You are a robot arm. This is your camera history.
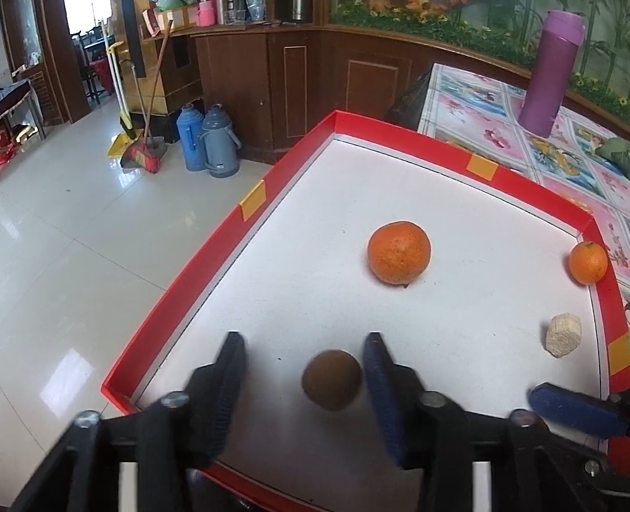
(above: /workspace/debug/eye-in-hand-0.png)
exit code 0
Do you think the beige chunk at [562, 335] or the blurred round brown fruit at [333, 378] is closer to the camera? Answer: The blurred round brown fruit is closer.
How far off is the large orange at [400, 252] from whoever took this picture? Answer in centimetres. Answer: Approximately 14.7 centimetres.
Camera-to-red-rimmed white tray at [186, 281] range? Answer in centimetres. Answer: Around 13.4 centimetres.
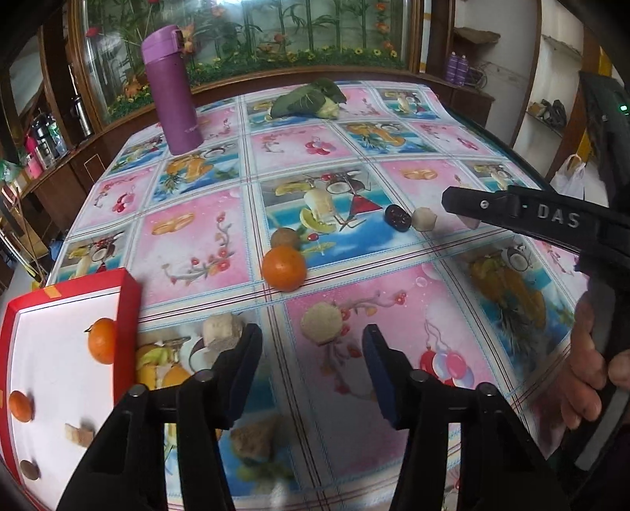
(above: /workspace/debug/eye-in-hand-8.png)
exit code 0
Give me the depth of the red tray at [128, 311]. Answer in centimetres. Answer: It's roughly 14.8 centimetres from the lens.
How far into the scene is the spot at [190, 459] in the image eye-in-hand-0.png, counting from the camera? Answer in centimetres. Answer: I'd estimate 6.0 centimetres.
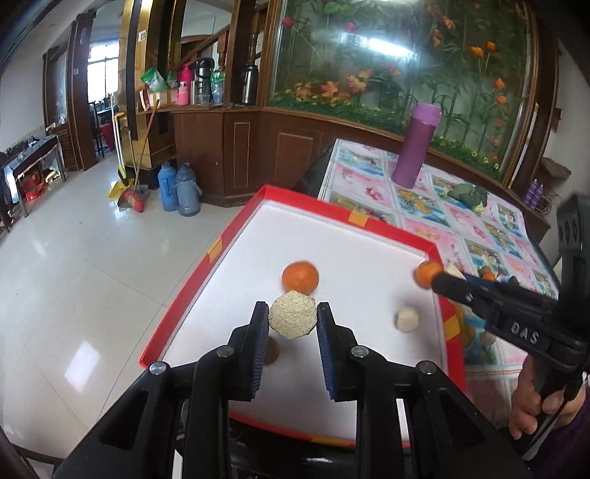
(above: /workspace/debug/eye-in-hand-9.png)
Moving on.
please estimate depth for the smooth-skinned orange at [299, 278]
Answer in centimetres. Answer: Around 19.3 centimetres.
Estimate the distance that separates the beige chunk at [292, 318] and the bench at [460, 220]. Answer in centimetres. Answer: 52.2 centimetres
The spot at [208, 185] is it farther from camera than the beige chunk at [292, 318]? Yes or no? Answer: Yes
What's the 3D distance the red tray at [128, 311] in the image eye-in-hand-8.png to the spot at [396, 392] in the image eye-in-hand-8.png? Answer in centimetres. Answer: Estimated: 18.9 centimetres.
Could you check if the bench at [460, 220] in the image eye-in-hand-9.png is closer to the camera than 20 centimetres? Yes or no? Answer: No
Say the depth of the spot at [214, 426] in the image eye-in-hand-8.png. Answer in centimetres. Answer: Close to 6.0 centimetres.
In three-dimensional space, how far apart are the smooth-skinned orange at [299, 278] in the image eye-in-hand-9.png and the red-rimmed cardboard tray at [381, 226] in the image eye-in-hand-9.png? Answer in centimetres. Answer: I'd say 16.6 centimetres.
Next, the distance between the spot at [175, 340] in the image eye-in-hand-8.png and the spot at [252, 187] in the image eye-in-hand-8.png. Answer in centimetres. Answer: It comes to 17.6 centimetres.
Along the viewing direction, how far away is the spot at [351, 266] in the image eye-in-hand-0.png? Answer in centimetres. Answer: Looks like 17.5 centimetres.
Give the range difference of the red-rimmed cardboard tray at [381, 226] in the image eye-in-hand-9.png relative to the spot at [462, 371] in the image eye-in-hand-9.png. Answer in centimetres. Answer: The red-rimmed cardboard tray at [381, 226] in the image eye-in-hand-9.png is 15.0 centimetres farther back.
